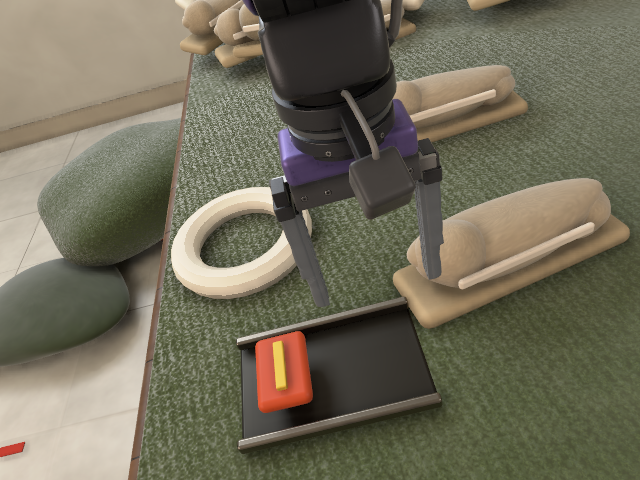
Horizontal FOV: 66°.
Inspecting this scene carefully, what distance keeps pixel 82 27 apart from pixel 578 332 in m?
2.76

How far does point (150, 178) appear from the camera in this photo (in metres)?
1.75

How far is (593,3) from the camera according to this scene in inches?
42.29

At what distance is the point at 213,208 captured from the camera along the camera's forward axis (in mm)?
795

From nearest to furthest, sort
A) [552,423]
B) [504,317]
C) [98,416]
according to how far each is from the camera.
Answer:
[552,423] → [504,317] → [98,416]

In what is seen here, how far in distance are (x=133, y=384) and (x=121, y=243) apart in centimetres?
50.7

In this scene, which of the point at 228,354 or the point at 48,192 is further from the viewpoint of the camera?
the point at 48,192

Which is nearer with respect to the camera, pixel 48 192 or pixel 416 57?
pixel 416 57

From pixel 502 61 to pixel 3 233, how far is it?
2.27 meters

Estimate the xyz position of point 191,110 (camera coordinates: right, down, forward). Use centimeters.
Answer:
(-29.8, -30.0, 113.7)

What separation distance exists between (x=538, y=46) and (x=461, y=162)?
0.40 m

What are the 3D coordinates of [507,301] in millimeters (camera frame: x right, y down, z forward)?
(224, 73, 586)

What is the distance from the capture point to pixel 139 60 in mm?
2672

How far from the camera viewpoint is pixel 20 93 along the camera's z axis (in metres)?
2.71

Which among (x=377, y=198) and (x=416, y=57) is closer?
(x=377, y=198)

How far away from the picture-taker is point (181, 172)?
954 mm

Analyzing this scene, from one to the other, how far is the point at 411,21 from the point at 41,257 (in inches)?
69.15

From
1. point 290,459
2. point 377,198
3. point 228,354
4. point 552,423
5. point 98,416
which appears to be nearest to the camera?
point 377,198

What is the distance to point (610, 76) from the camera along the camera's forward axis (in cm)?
86.6

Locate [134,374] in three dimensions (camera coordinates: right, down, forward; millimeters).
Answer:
(-578, 419, 1527)

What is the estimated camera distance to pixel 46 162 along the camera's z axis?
2689 millimetres

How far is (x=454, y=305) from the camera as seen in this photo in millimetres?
577

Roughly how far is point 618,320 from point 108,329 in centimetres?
145.2
